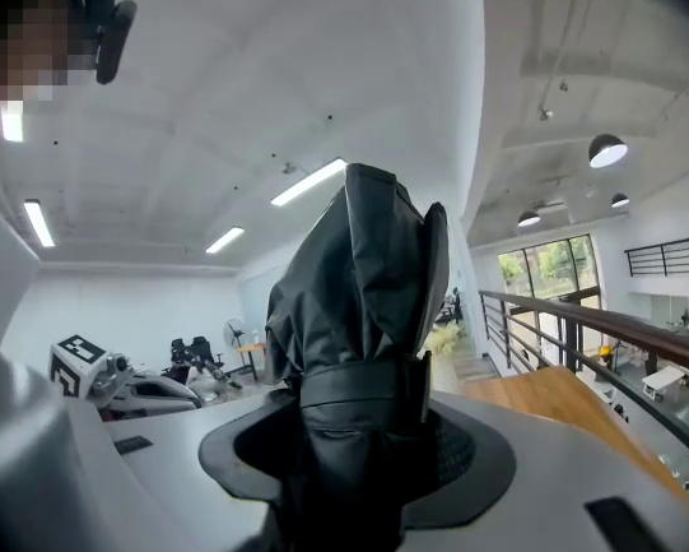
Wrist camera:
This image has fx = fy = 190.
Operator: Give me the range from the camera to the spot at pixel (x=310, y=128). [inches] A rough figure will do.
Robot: 94
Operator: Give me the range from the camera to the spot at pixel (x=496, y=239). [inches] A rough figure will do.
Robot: 188
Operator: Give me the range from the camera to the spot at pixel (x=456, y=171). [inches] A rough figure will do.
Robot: 92
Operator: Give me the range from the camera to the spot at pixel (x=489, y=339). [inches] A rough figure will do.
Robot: 99
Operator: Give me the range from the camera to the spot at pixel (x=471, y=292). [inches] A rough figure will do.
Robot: 101
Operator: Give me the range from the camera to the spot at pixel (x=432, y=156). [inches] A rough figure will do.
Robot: 113
